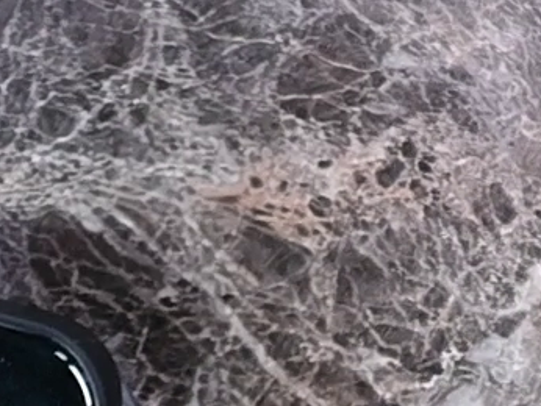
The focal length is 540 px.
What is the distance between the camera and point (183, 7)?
0.095m

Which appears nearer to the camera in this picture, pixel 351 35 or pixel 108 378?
pixel 108 378

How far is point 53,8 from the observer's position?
9.5cm

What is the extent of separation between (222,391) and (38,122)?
61 mm

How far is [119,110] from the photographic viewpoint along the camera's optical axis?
0.310ft

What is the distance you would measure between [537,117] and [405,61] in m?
0.028

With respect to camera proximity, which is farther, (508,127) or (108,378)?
(508,127)

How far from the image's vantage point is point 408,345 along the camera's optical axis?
0.094 metres

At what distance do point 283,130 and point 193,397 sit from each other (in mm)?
51

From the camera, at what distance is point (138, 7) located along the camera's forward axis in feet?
0.312

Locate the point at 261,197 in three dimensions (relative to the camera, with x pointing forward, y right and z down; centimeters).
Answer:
(9.4, -0.2, -0.1)

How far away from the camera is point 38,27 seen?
9.5cm

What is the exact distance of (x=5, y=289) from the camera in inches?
3.68

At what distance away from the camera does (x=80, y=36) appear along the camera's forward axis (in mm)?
95

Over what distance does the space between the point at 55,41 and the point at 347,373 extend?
0.274 feet

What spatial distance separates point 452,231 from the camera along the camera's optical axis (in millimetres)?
94

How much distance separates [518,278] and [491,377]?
0.063 feet

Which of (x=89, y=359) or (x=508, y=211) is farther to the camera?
(x=508, y=211)

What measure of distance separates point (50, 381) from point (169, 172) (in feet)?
0.138

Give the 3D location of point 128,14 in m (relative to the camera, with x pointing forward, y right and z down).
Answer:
(0.095, -0.026, -0.036)

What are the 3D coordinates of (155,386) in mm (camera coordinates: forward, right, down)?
(93, -21, 34)
